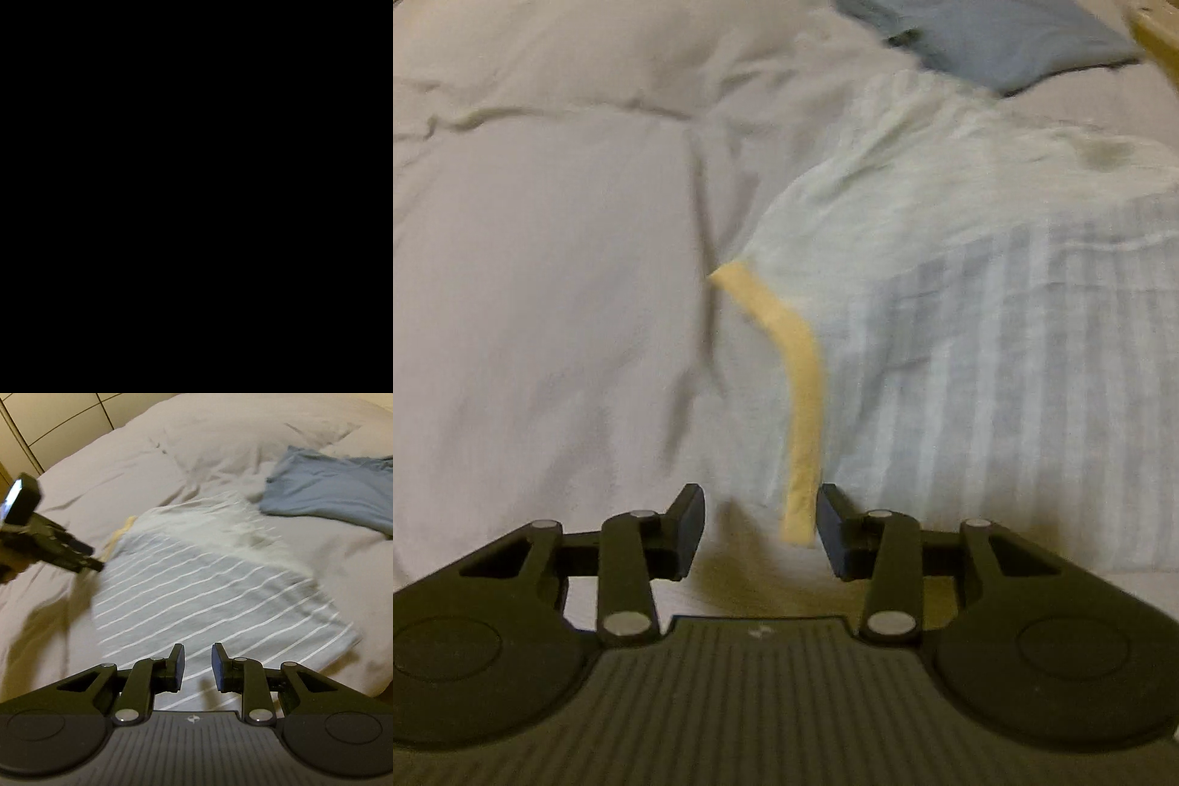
**Is it the spot at pixel <566, 680> or the spot at pixel <438, 381> that's farther from the camera?**
spot at pixel <438, 381>

**Of the spot at pixel <858, 164> and the spot at pixel <873, 306>, which is a longer way from the camera?**
spot at pixel <858, 164>

**Depth reading at the spot at pixel <578, 484>? I need it in centimetres.**
19.3

**What's the camera's distance to the spot at pixel <665, 454>? I need it in centimetres.**
19.6

**At what distance from the camera does the spot at pixel <667, 178> appear? I need it in centimetres.**
23.2

**Estimate the distance that separates the spot at pixel <858, 164> and the spot at pixel <665, 454>. I need it in centimetres.**
17.7

**Compute the norm of the vector from the spot at pixel <873, 306> to the spot at pixel <578, 484>. I need it in centimetres.**
15.5

